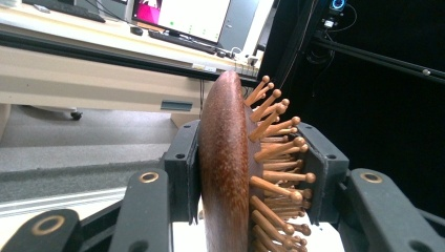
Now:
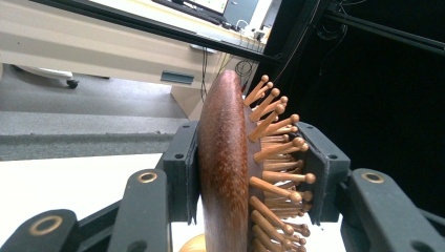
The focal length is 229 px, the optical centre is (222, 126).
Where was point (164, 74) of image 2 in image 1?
[163, 103]
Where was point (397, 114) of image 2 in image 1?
[388, 133]
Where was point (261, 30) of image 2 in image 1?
[254, 56]
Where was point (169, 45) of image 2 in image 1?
[167, 76]
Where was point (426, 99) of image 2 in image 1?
[413, 117]
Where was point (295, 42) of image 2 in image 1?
[286, 67]
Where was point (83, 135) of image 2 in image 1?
[87, 167]
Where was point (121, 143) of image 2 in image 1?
[124, 172]
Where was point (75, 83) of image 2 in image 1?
[78, 115]
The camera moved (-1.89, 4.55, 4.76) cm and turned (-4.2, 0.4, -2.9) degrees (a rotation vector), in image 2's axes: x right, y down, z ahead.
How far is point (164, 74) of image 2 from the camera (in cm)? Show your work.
Match in image 1: (163, 103)
Lens distortion: small
Without the rotation = (163, 103) rotated by (4.2, -0.4, 2.9) degrees = (162, 83)
Disparity in y = 83 - 74 = 9 px, too small to triangulate
Depth by eye: about 137.3 cm
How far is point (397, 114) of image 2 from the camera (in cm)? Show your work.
Match in image 1: (388, 133)
Lens distortion: small
Without the rotation = (388, 133) rotated by (4.2, -0.4, 2.9) degrees = (385, 125)
Disparity in x = 385 - 397 = -12 px
Pixels from centre = 385 - 222 = 163 px
Depth = (focal length * move right - pixels from centre * move ahead) / disparity = (229 * (-1.89) - 163 * 4.76) / (-12) = (-432.81 - 775.88) / (-12) = -1208.69 / (-12) = 100.7 cm
